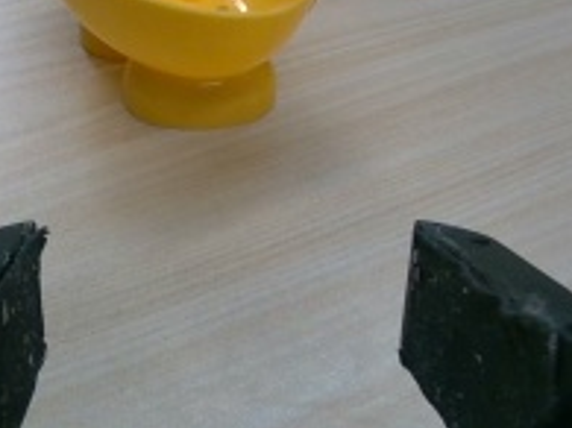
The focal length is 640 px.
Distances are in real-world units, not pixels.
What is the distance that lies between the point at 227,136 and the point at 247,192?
3.1cm

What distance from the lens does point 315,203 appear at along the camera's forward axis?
0.238 m

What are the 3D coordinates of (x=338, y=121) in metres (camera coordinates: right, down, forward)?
(0.020, -0.038, 0.269)

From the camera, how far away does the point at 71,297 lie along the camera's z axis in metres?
0.195

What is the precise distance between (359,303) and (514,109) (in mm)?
126

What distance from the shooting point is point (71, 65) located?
27.5 cm

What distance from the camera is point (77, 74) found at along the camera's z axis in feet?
0.891

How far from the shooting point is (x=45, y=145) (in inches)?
9.42

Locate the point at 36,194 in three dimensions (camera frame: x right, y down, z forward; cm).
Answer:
(-9.1, -0.7, 22.2)

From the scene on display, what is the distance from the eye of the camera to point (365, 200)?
0.240 metres

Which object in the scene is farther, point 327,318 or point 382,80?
point 382,80

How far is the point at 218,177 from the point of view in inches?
9.53

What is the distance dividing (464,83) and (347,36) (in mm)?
58

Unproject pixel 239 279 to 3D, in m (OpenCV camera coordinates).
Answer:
(-0.016, 0.022, 0.214)

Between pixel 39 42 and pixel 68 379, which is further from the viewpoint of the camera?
pixel 39 42

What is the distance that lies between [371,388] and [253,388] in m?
0.035

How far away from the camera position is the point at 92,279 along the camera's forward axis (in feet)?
0.664

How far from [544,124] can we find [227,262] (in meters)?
0.149

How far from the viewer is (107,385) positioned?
0.595 feet

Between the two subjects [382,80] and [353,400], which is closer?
[353,400]

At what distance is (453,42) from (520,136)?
0.068 meters
